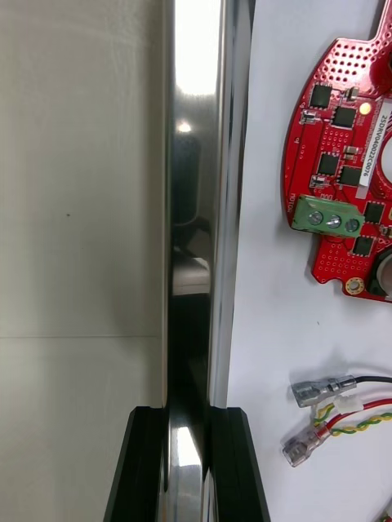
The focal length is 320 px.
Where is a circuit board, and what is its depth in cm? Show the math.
Pixel: (344, 164)
Edge pixels: (336, 38), (336, 280)
Size in the image = 280 - 38 = 242 px
Real size ≈ 7.6 cm
Depth = focal length * real size / size in the image = 320 * 7.6 / 242 = 10.0 cm
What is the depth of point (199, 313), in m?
0.08
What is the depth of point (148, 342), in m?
0.12
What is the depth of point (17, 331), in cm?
11.5
